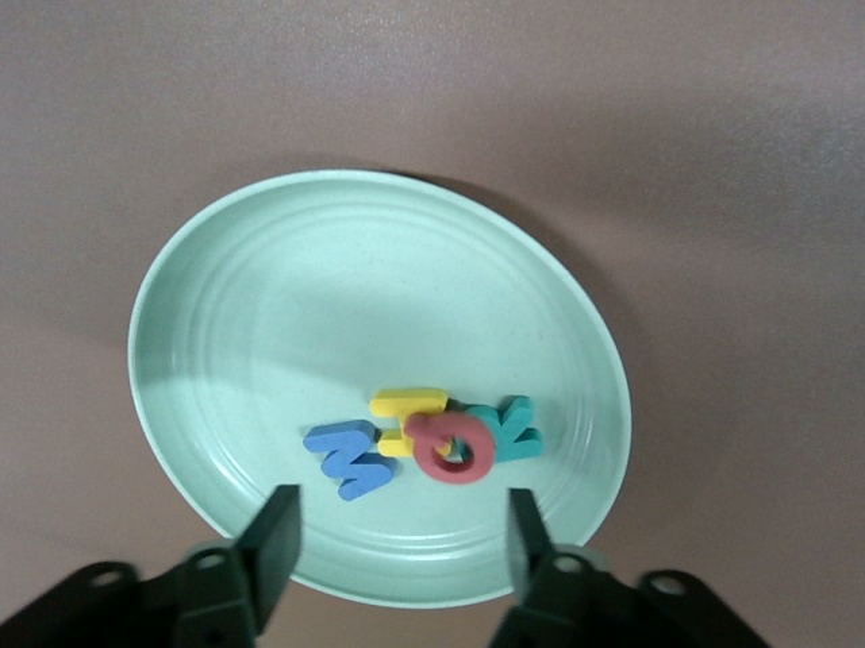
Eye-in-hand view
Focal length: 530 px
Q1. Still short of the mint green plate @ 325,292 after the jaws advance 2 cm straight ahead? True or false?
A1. True

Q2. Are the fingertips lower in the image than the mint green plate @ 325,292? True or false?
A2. True.

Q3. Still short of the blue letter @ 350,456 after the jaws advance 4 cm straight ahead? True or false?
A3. True

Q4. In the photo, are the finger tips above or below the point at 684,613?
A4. In the photo, the finger tips are above the point at 684,613.

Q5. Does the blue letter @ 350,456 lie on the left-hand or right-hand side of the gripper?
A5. To bring the tool in line with the blue letter @ 350,456, nudge it left.

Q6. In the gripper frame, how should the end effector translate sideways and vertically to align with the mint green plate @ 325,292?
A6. Aligning the claw with the mint green plate @ 325,292 in gripper coordinates takes 3.4 cm left and 7.3 cm up.

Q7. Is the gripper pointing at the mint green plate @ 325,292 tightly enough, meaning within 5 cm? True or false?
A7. False

